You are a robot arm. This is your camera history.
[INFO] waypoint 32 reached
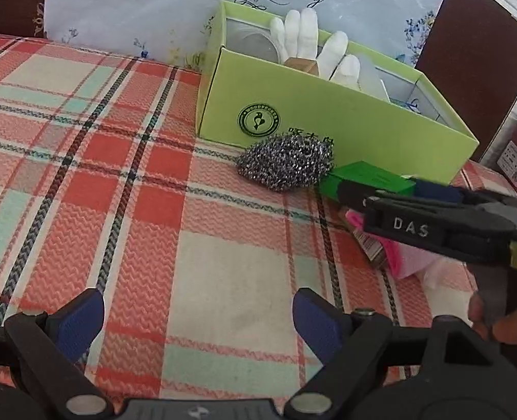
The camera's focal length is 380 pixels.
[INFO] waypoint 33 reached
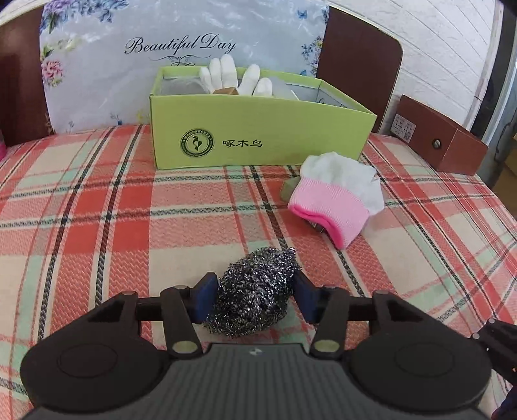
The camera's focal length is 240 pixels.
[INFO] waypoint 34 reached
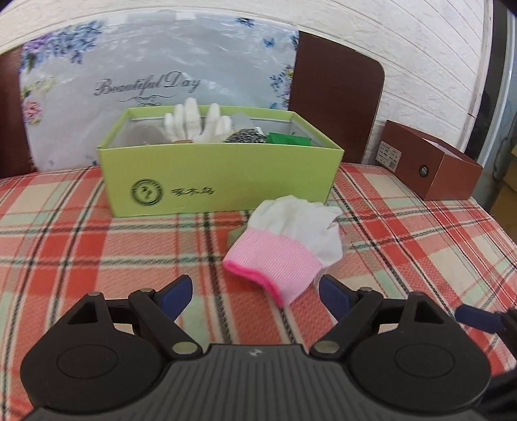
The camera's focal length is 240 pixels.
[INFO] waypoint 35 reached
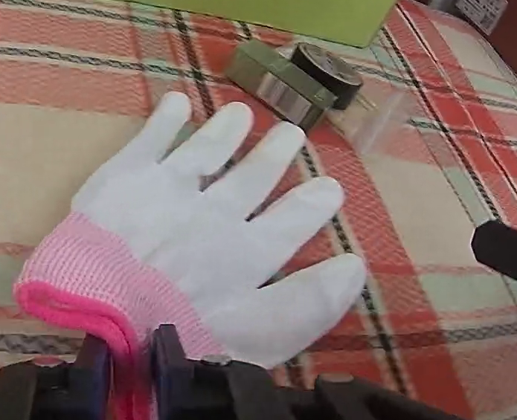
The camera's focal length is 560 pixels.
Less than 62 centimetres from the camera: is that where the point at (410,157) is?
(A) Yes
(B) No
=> A
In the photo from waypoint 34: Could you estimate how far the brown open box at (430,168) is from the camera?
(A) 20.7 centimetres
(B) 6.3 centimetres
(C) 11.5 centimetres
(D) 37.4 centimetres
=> D
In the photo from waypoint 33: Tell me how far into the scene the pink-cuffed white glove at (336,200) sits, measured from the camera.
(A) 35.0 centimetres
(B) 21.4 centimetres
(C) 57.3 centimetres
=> B
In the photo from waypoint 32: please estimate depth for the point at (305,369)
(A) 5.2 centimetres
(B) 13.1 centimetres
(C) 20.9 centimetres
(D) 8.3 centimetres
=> C
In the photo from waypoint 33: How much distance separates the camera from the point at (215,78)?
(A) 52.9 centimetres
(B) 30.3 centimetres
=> B
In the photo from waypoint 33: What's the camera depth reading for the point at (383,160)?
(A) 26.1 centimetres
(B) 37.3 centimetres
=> B
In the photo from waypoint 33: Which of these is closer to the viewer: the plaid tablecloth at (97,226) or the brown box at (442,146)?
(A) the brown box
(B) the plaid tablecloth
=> B
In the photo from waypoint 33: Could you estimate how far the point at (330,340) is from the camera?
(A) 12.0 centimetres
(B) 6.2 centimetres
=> B
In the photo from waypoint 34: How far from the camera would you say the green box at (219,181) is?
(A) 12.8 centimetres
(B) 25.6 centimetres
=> B
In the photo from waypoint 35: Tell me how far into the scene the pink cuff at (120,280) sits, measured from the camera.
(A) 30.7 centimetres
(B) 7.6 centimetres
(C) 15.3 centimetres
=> C
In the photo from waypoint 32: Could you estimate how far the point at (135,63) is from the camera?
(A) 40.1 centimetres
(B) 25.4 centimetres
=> A
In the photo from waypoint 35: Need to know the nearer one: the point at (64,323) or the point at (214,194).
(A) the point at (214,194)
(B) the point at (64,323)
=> B
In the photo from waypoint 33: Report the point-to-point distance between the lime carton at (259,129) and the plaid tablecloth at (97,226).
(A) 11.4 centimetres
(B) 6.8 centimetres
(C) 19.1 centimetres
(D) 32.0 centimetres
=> C
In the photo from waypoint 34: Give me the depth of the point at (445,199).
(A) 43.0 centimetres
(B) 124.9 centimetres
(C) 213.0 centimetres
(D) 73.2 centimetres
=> A
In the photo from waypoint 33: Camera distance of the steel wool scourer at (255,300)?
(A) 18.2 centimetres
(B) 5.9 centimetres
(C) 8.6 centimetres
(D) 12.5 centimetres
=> D
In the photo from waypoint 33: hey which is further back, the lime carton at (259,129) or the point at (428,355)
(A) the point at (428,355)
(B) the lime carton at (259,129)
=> B
